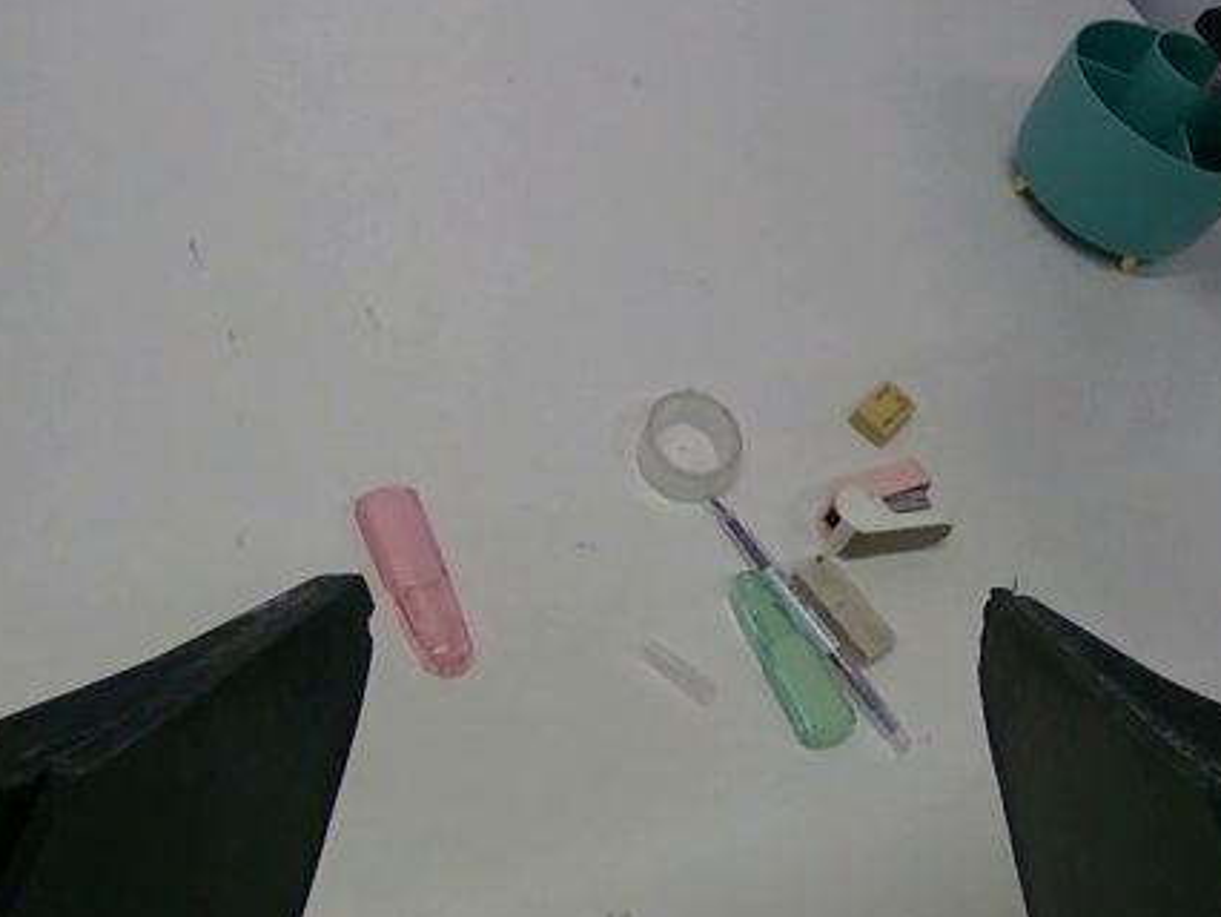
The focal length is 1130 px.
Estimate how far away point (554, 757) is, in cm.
44.5
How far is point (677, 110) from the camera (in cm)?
69.5
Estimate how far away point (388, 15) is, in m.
0.66
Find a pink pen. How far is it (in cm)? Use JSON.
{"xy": [391, 517], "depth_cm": 46.7}
